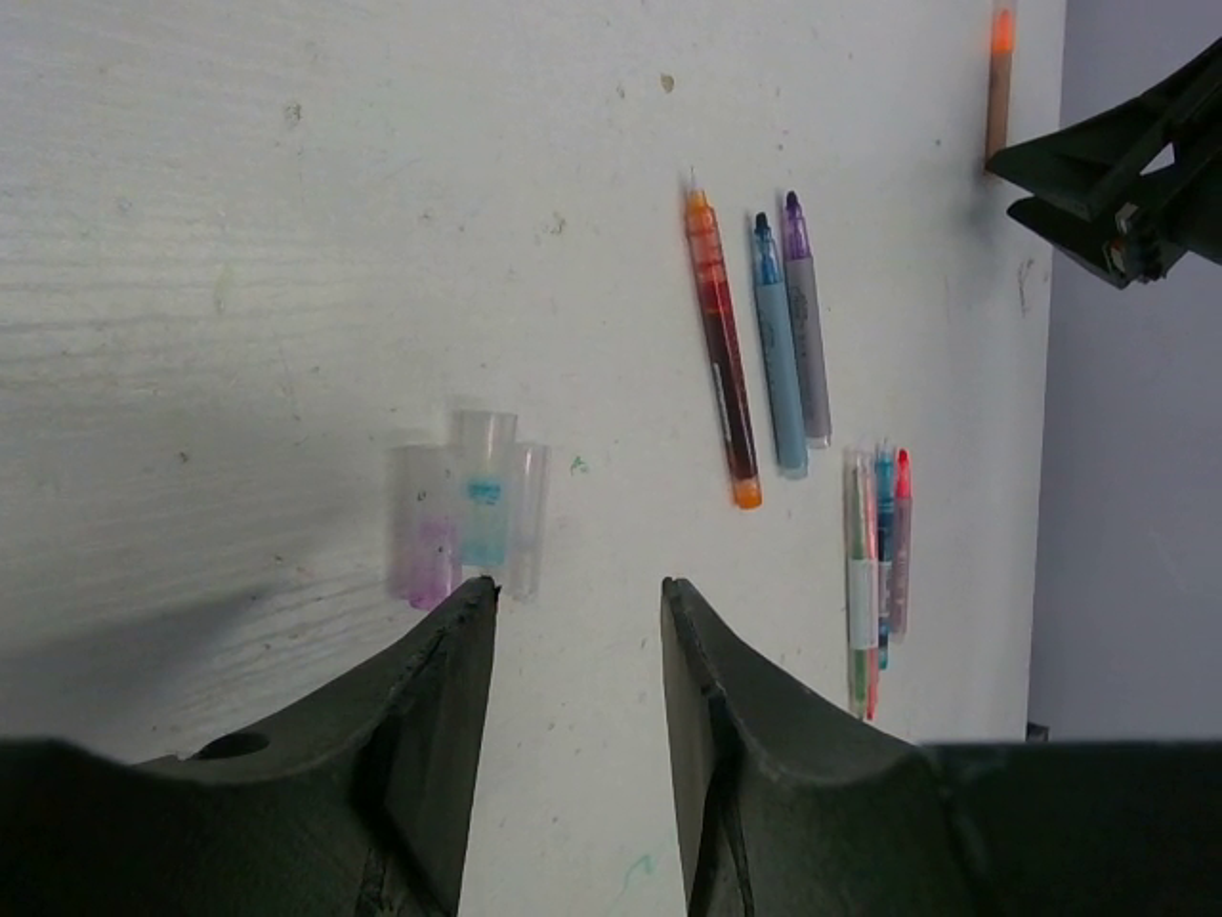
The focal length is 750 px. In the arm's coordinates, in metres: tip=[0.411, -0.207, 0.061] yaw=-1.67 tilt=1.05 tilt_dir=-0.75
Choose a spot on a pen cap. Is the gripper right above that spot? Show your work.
Pen cap: at (426, 553)
Spot straight below the gripper: (435, 551)
Offset right in the picture ≈ -0.002 m
Offset up in the picture ≈ 0.000 m
Picture right, in the arm's axes = (cos(yaw), sin(yaw)) = (cos(-1.67), sin(-1.67)) = (-0.099, -0.995)
Picture up, in the arm's axes = (-sin(yaw), cos(yaw)) = (0.995, -0.099)
Move = offset right × picture right + offset up × picture up = -0.002 × (-0.099, -0.995) + 0.000 × (0.995, -0.099) = (0.000, 0.002) m
New position = tip + move = (0.411, -0.207) + (0.000, 0.002) = (0.411, -0.205) m
Length of the move = √(0.000² + 0.002²) = 0.002 m
Lined up (within 0.02 m)? 0.002 < 0.02, so yes
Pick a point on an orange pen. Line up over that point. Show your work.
Orange pen: at (701, 220)
Spot straight below the gripper: (435, 551)
Offset right in the picture ≈ 0.099 m
Offset up in the picture ≈ 0.096 m
Picture right, in the arm's axes = (cos(yaw), sin(yaw)) = (cos(-1.67), sin(-1.67)) = (-0.099, -0.995)
Picture up, in the arm's axes = (-sin(yaw), cos(yaw)) = (0.995, -0.099)
Move = offset right × picture right + offset up × picture up = 0.099 × (-0.099, -0.995) + 0.096 × (0.995, -0.099) = (0.086, -0.108) m
New position = tip + move = (0.411, -0.207) + (0.086, -0.108) = (0.497, -0.315) m
Length of the move = √(0.086² + (-0.108)²) = 0.138 m
Lined up already (within 0.02 m)? 0.138 ≥ 0.02, so no
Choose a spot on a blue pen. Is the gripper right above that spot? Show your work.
Blue pen: at (770, 291)
Spot straight below the gripper: (435, 551)
Offset right in the picture ≈ 0.143 m
Offset up in the picture ≈ 0.079 m
Picture right, in the arm's axes = (cos(yaw), sin(yaw)) = (cos(-1.67), sin(-1.67)) = (-0.099, -0.995)
Picture up, in the arm's axes = (-sin(yaw), cos(yaw)) = (0.995, -0.099)
Move = offset right × picture right + offset up × picture up = 0.143 × (-0.099, -0.995) + 0.079 × (0.995, -0.099) = (0.064, -0.150) m
New position = tip + move = (0.411, -0.207) + (0.064, -0.150) = (0.475, -0.357) m
Length of the move = √(0.064² + (-0.150)²) = 0.163 m
Lined up (within 0.02 m)? 0.163 ≥ 0.02, so no
